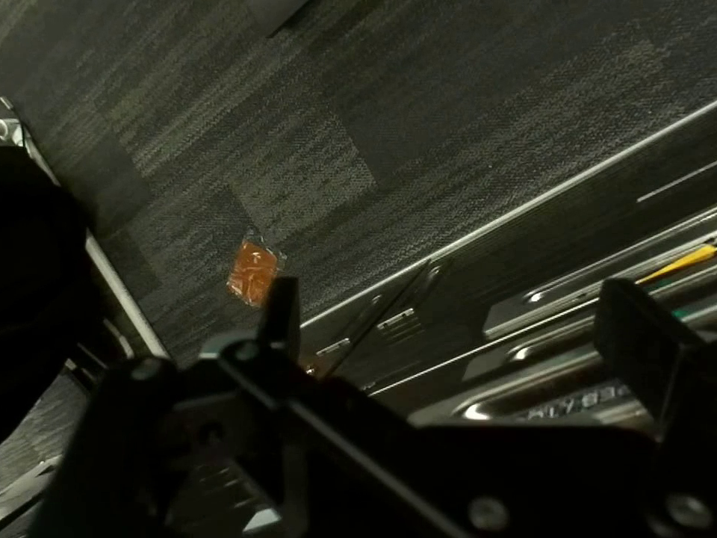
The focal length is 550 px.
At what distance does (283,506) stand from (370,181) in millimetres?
1036

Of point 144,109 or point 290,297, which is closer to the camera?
point 290,297

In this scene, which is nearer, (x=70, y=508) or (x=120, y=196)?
(x=70, y=508)

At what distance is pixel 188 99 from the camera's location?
3.959 feet

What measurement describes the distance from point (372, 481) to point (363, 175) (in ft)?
3.482

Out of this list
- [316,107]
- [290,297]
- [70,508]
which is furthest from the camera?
[316,107]

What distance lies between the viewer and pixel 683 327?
130 mm

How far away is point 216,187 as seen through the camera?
1.251m

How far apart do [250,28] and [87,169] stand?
0.579m

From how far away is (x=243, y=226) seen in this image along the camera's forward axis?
1.255 metres

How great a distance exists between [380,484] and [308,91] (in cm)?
110.3

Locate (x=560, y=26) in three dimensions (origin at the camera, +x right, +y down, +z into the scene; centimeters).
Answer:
(33.6, -40.3, 91.7)

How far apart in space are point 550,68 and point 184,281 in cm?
95.0

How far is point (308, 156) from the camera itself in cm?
114.7

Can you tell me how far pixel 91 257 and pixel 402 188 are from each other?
0.888 metres

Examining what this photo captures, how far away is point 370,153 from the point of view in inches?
43.11

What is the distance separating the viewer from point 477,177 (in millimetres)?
1036

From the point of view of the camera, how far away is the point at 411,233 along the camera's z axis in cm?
111.4

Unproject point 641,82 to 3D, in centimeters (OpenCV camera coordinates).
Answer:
(46.1, -30.4, 89.9)

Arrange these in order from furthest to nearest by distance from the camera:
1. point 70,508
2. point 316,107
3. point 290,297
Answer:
point 316,107
point 290,297
point 70,508

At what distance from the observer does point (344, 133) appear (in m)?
1.102

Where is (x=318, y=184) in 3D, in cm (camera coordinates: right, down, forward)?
(-8.5, -17.9, 115.7)

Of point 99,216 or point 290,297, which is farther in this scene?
point 99,216
